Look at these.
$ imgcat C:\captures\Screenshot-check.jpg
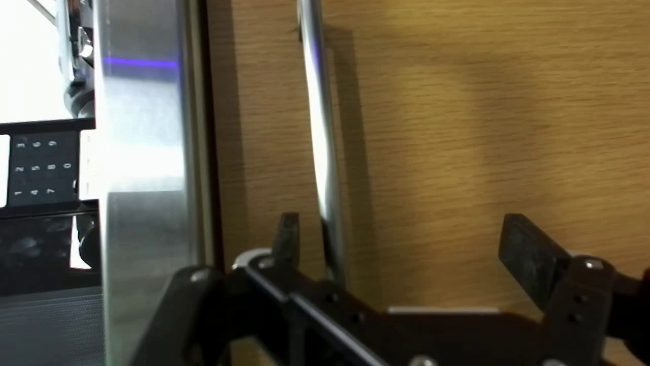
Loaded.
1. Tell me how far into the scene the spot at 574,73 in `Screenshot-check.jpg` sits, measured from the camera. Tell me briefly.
205 millimeters.
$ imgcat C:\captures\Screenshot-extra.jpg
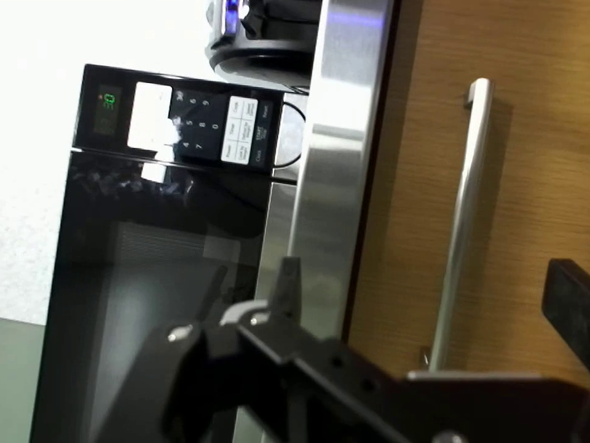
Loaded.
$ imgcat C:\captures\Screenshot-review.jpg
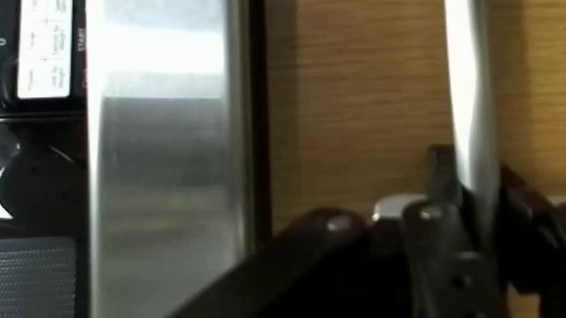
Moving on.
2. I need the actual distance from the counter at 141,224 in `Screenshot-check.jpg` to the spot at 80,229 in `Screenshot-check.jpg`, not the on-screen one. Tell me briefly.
approx 247 millimeters
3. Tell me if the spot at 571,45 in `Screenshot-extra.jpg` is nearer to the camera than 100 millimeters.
No
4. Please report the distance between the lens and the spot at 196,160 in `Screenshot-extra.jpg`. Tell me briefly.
Close to 473 millimeters.
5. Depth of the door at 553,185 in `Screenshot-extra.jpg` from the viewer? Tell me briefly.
Approximately 249 millimeters.
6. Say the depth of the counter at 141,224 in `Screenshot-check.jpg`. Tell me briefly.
144 millimeters, roughly.
